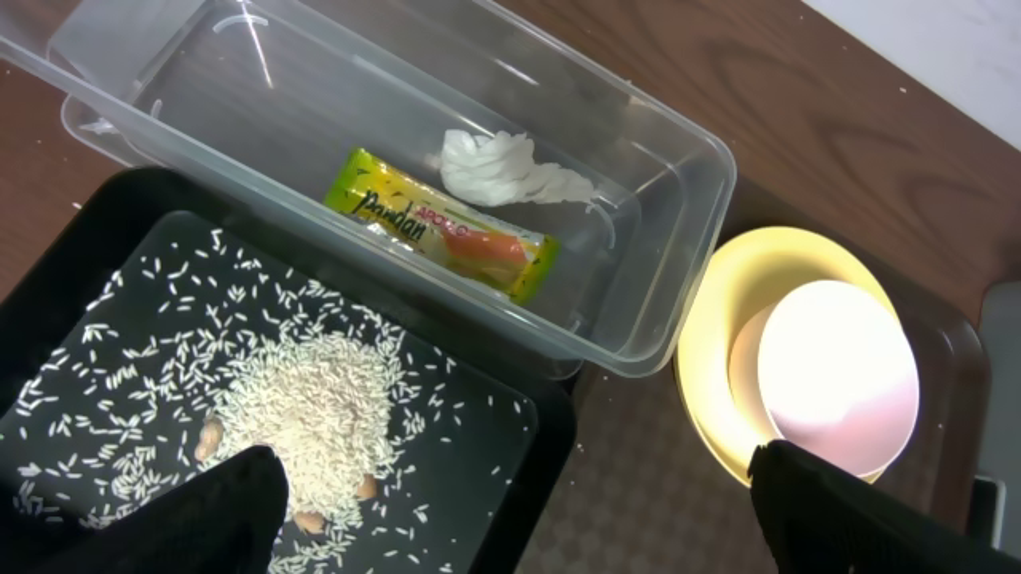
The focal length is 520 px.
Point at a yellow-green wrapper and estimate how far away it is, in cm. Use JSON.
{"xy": [498, 254], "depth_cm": 31.0}
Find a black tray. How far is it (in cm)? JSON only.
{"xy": [150, 209], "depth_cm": 28.0}
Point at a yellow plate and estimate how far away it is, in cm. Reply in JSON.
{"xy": [777, 257], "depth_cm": 36.7}
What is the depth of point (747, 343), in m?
0.323
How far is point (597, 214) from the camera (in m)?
0.345
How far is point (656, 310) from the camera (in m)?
0.252
